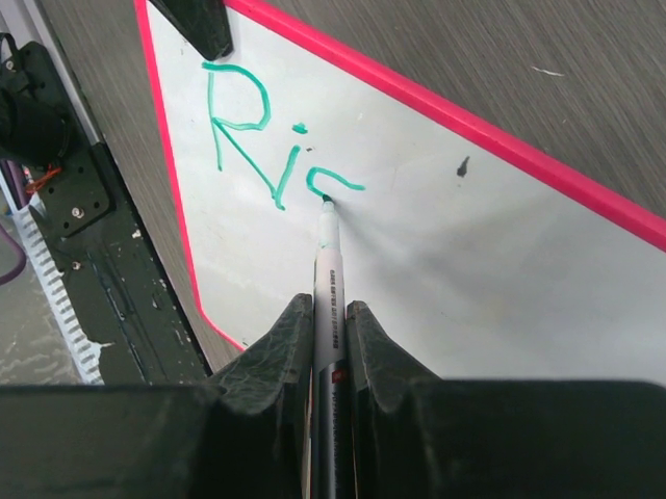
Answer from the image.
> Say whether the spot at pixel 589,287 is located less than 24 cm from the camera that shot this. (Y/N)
Y
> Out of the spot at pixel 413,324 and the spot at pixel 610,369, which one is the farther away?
the spot at pixel 413,324
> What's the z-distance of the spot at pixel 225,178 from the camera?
22.2 cm
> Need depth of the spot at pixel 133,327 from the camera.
43.6 cm
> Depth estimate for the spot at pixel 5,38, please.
46.6 cm
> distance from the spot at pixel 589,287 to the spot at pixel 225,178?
16.4 cm
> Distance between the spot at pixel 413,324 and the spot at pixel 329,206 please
7.0 cm
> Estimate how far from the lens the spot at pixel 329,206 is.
18.2 cm
